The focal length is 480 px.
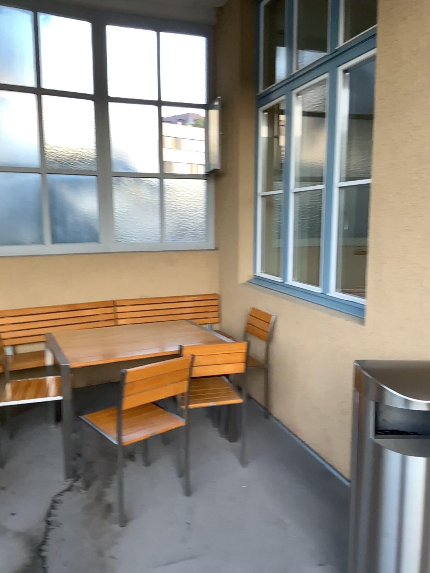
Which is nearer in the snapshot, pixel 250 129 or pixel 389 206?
pixel 389 206

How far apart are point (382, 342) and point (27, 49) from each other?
3848 mm

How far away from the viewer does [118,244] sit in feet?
15.7

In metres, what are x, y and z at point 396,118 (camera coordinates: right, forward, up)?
(0.89, 2.33, 0.79)

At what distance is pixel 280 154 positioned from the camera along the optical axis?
4391 mm

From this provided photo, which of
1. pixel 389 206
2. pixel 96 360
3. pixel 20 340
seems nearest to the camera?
pixel 389 206

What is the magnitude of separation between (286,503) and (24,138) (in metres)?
3.65

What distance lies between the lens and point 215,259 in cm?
497

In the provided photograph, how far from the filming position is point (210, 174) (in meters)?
4.87

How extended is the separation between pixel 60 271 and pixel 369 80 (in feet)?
9.90

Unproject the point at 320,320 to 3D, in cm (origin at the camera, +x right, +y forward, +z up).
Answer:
(71, 317, -27)

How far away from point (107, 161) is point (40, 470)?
2854mm

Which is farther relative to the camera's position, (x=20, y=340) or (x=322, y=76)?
(x=20, y=340)

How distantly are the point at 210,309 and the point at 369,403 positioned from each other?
10.6 ft

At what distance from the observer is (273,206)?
4.53 m

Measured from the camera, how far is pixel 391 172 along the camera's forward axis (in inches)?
93.5

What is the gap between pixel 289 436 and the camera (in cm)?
353

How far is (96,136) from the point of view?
4543 mm

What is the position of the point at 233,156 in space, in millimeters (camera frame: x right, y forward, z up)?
(178, 4496, 1167)

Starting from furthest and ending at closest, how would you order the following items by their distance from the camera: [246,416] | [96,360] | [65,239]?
[65,239], [246,416], [96,360]

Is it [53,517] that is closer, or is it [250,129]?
[53,517]

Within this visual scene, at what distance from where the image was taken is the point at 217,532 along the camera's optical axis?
2.42 m

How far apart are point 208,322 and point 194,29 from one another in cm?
292
